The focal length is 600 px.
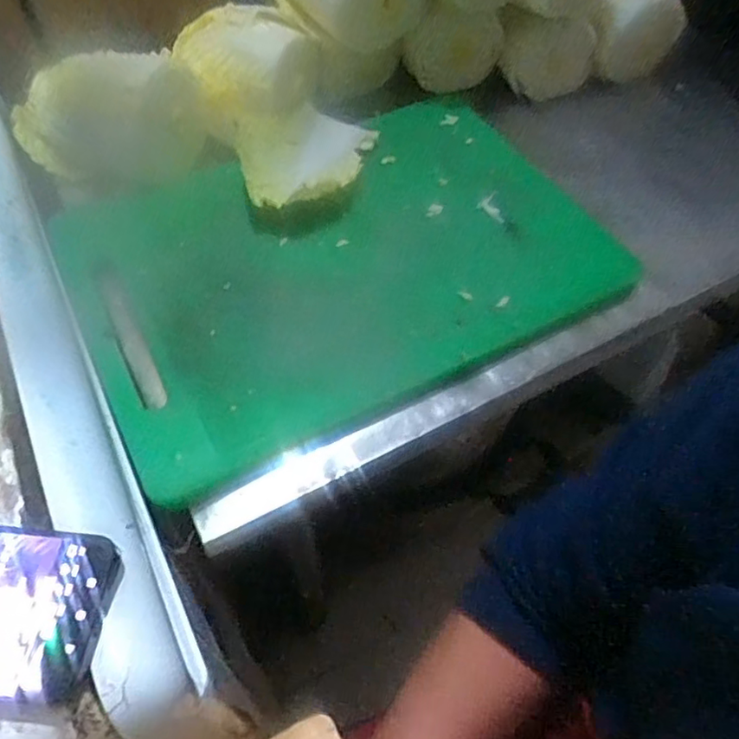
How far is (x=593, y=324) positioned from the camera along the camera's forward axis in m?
0.527

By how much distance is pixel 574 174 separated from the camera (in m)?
0.633

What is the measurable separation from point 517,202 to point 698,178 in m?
0.209

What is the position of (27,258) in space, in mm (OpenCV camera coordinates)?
(-252, -82, 444)

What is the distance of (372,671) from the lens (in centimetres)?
60.9

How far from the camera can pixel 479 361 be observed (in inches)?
19.26

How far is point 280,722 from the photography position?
0.595 m

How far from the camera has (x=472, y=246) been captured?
0.553m

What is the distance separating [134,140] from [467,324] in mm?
340

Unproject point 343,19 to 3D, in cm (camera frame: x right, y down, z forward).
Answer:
(-2.6, -34.1, 58.6)

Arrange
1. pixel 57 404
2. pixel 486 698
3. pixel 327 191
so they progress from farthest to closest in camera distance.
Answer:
1. pixel 327 191
2. pixel 486 698
3. pixel 57 404

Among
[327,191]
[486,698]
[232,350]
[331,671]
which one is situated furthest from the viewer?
[331,671]

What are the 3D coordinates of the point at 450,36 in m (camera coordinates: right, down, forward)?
(0.085, -0.349, 0.632)

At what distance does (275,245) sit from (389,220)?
0.358 feet

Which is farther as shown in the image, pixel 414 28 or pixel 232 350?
pixel 414 28

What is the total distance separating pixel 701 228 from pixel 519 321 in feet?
0.894

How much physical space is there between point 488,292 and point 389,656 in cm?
37.8

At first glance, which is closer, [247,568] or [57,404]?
[57,404]

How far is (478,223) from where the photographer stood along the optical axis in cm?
56.4

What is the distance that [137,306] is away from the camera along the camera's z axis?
19.70 inches

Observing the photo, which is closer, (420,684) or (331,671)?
(420,684)

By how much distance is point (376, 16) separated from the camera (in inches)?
23.15

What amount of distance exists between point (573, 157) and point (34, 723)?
64.7 centimetres
